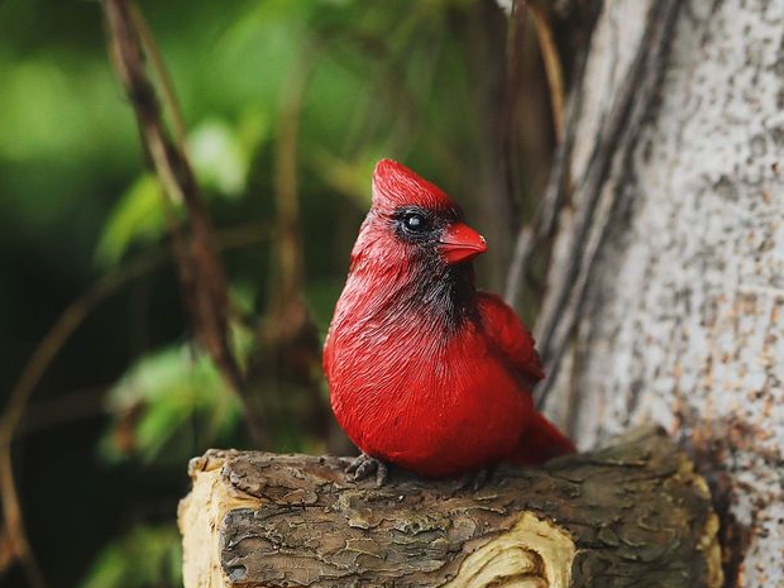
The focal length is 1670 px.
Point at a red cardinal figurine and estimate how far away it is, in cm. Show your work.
Location: (429, 345)
Opposite edges: (378, 163), (467, 472)
Size in pixels = sqrt((467 - 378)**2 + (472 - 163)**2) = 322 px
Physical size ~ 9.5 cm
Distance = focal length * physical size / size in pixels = 1670 * 9.5 / 322 = 49.3 cm
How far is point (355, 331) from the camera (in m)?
0.498
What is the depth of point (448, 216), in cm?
49.4
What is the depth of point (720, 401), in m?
0.540
